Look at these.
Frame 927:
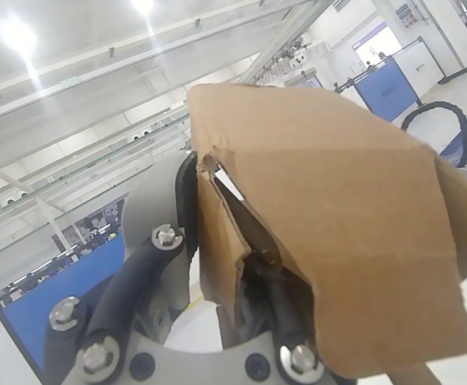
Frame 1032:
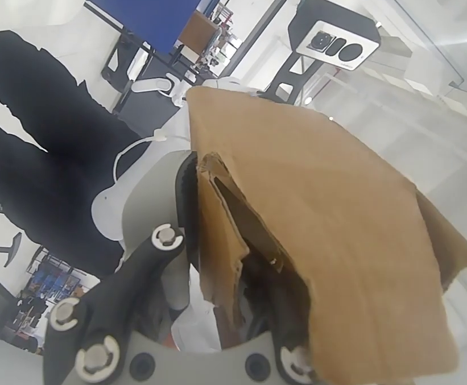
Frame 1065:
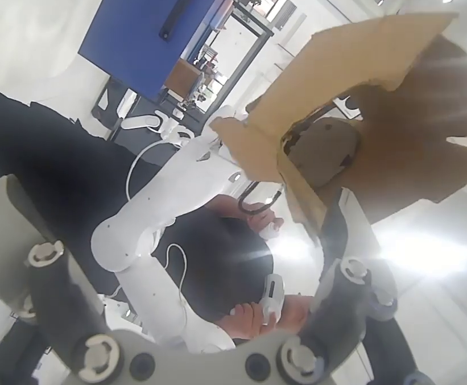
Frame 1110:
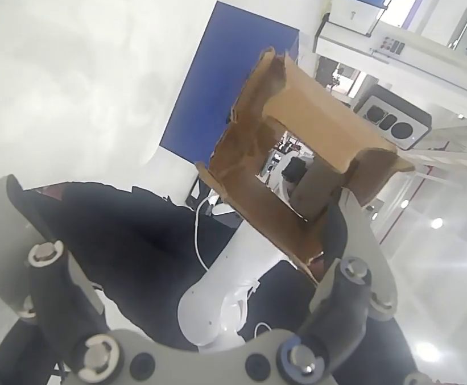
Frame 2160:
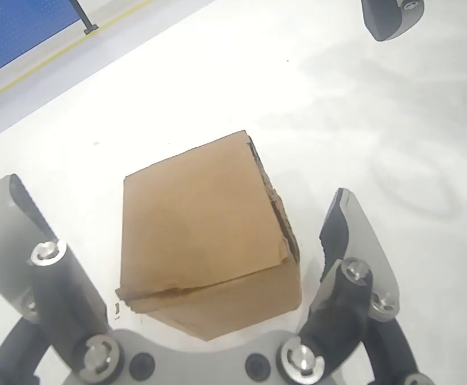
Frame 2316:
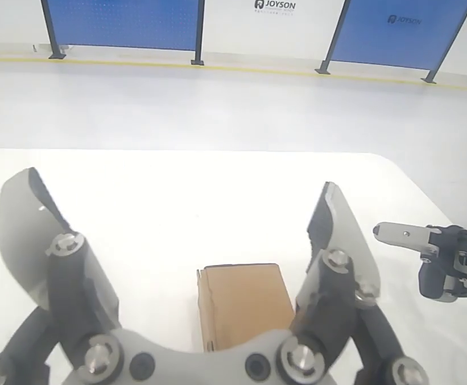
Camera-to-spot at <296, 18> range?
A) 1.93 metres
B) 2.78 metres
B)

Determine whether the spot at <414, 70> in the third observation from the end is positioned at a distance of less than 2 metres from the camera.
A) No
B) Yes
A)

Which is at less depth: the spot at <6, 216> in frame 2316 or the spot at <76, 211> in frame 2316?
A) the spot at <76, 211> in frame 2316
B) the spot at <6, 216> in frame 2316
B)

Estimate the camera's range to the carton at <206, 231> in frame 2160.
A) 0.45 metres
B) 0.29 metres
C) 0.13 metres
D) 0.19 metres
C)

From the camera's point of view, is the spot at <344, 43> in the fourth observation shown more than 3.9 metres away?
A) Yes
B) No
A)

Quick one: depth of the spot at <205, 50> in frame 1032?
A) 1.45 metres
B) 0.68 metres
B)

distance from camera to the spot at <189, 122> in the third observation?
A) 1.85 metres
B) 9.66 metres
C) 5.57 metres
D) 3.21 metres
D)

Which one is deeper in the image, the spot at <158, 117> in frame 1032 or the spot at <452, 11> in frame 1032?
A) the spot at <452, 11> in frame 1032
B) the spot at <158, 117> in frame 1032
A)

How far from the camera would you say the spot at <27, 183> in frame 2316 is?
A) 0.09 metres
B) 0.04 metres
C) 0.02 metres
A)

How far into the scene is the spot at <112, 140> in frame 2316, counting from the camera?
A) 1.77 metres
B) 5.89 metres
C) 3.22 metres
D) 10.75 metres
A)

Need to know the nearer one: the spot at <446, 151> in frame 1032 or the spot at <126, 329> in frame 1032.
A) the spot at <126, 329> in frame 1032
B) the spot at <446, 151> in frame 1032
A)

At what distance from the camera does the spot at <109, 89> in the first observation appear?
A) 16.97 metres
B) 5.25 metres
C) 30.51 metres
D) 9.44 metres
B)

